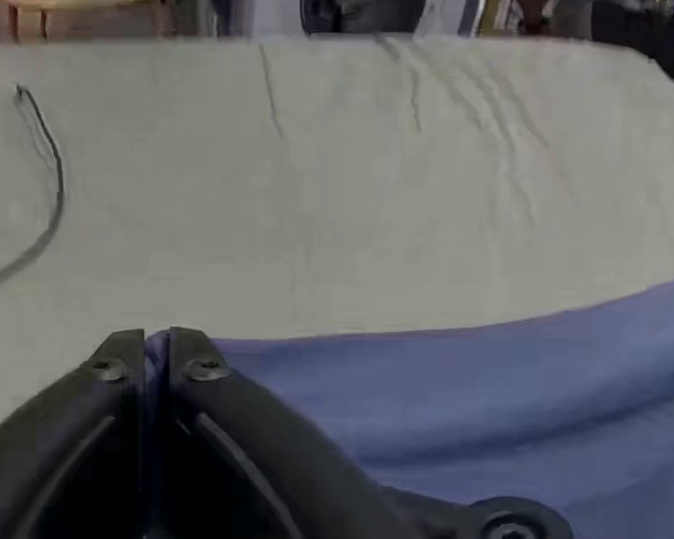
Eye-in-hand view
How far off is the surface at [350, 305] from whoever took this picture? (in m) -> 0.467 m
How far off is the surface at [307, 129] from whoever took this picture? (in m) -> 0.617 m
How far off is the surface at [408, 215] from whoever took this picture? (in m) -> 0.556 m
